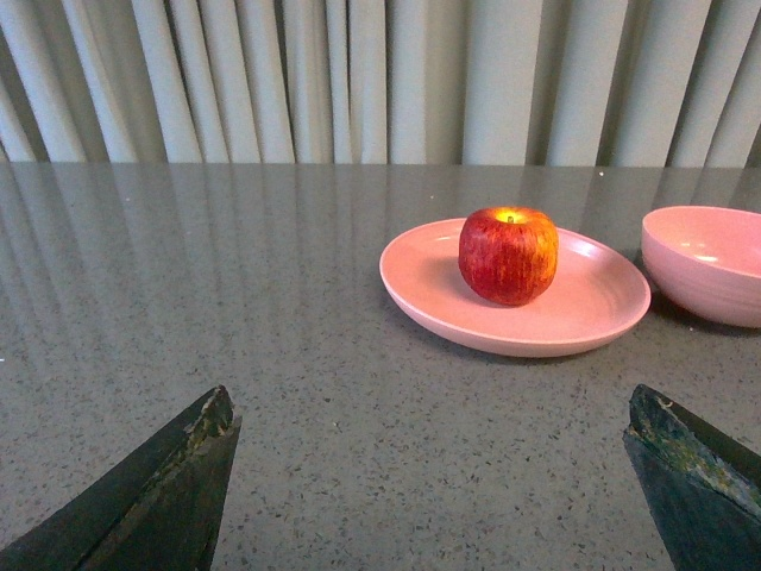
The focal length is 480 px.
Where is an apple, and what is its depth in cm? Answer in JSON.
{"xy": [508, 243], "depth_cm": 31.5}
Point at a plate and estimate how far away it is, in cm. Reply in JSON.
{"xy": [596, 300], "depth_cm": 35.3}
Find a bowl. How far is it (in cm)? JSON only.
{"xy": [722, 288], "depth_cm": 29.9}
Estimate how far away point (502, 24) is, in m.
0.620
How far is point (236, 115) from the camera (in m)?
0.680
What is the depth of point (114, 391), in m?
0.275
